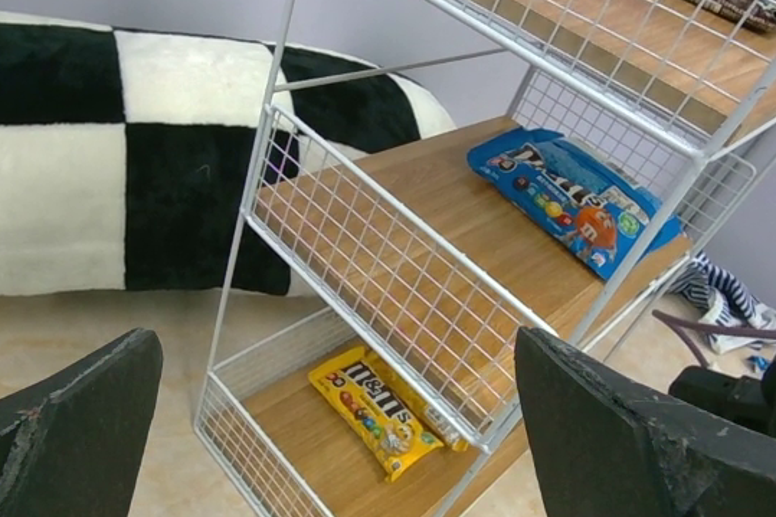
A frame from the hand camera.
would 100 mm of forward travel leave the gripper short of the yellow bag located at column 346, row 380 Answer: Yes
